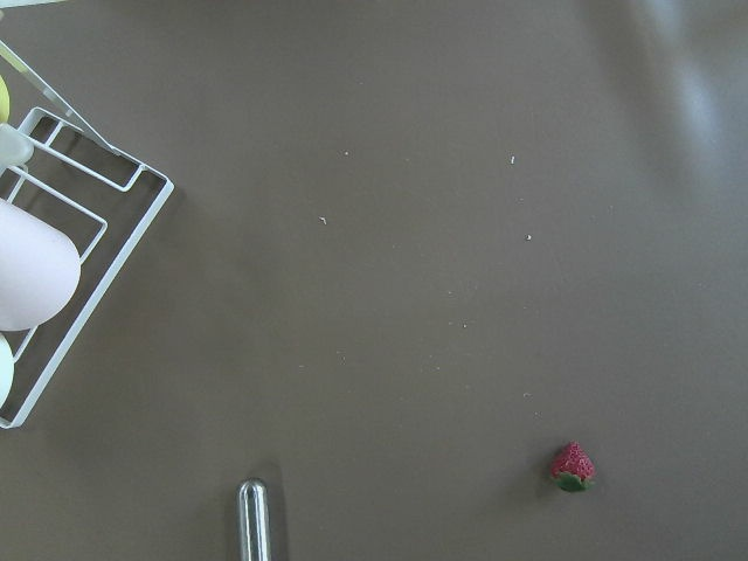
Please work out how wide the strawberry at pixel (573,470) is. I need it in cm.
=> roughly 3.1 centimeters
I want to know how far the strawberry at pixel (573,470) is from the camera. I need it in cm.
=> roughly 41.6 centimeters
